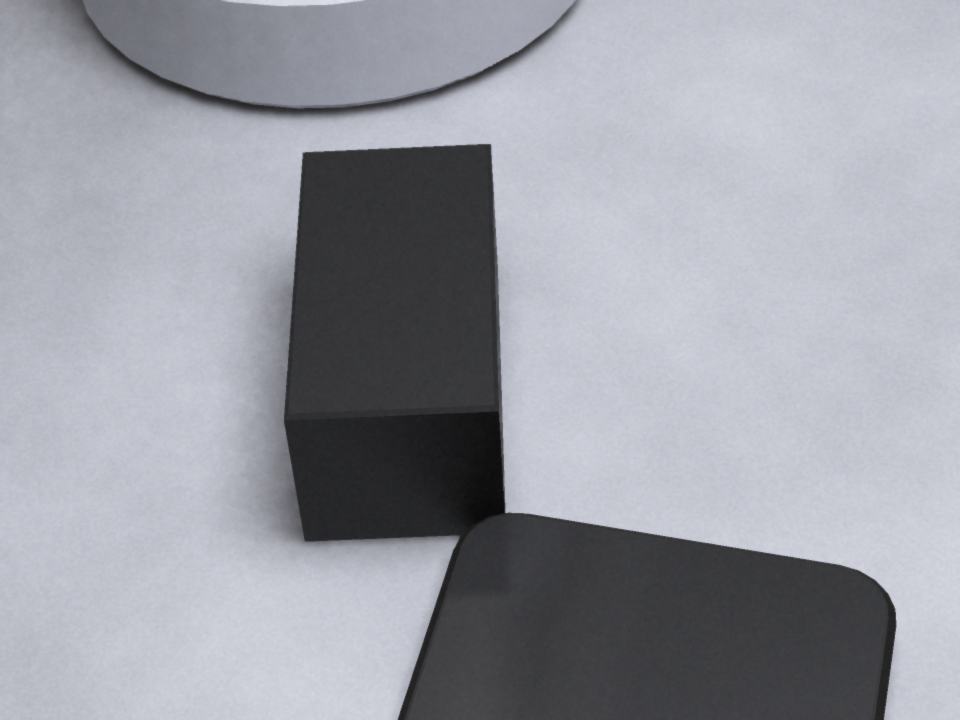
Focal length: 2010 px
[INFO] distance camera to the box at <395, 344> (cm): 35
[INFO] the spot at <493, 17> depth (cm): 44
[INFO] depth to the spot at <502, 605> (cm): 34
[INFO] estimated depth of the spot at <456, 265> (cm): 36
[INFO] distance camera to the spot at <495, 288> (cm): 36
